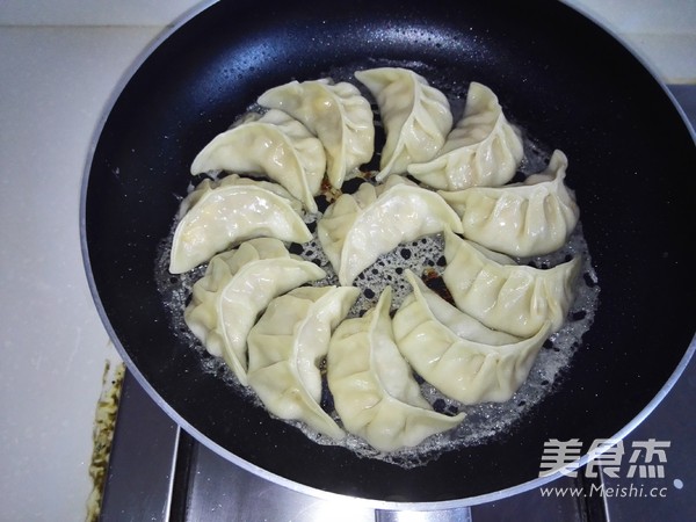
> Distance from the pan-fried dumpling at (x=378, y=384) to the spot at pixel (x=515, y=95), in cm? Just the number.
19.5
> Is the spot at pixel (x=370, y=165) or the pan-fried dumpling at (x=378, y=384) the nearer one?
pan-fried dumpling at (x=378, y=384)
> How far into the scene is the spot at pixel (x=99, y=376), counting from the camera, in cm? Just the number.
45.2
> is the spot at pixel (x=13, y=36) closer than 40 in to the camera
Yes
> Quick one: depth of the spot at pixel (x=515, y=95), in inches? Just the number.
20.2
